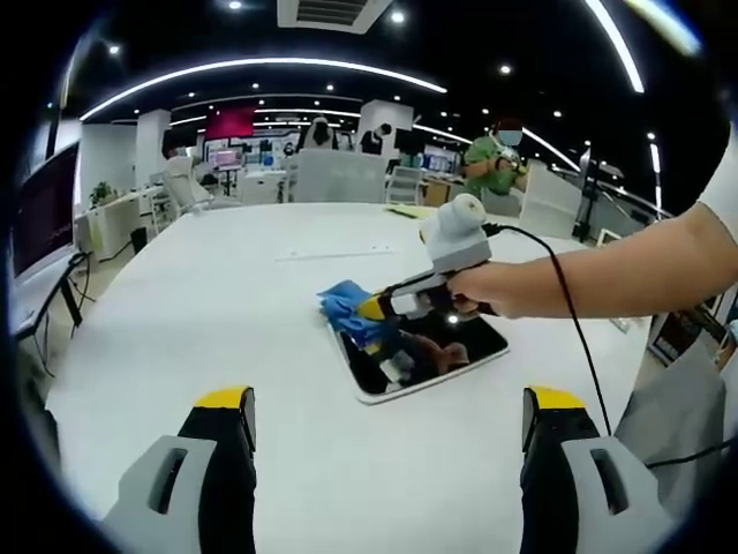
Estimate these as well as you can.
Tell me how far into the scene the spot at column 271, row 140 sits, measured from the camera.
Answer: 192.8 in
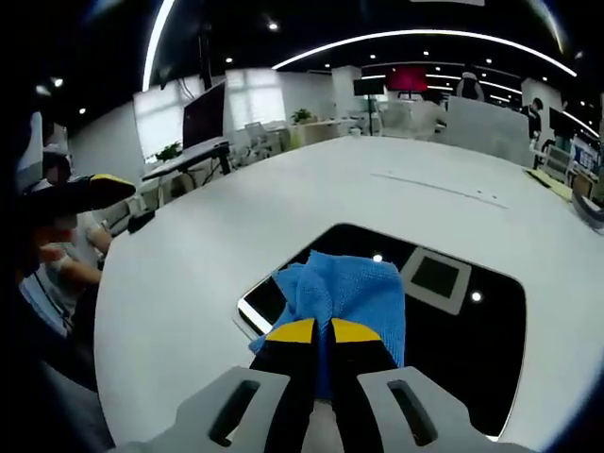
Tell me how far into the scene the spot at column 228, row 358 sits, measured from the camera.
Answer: 4.5 in
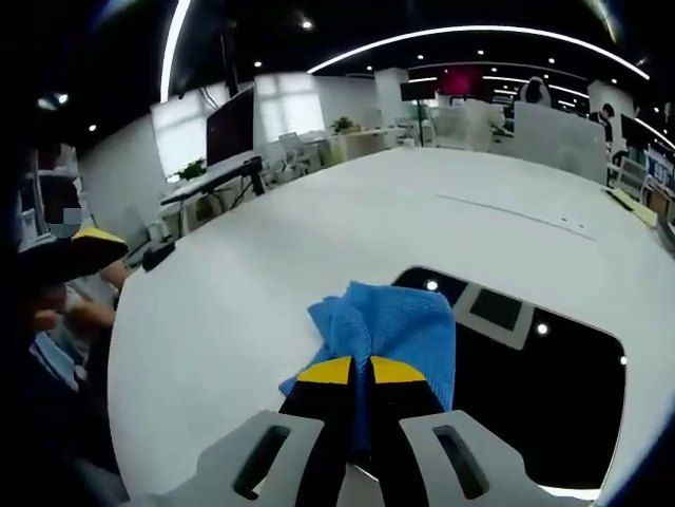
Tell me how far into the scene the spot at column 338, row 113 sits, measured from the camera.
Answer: 176.3 in
